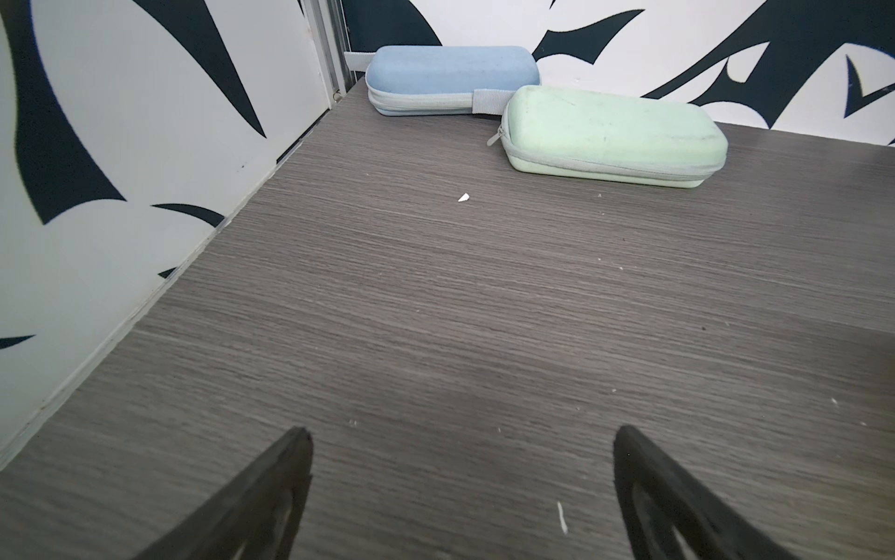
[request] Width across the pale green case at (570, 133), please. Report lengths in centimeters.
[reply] About 7.1 cm
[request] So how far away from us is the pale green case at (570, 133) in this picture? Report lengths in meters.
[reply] About 0.248 m
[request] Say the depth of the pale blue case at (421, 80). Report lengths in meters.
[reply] About 0.308 m
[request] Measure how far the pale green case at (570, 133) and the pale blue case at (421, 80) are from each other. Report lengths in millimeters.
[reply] About 156 mm
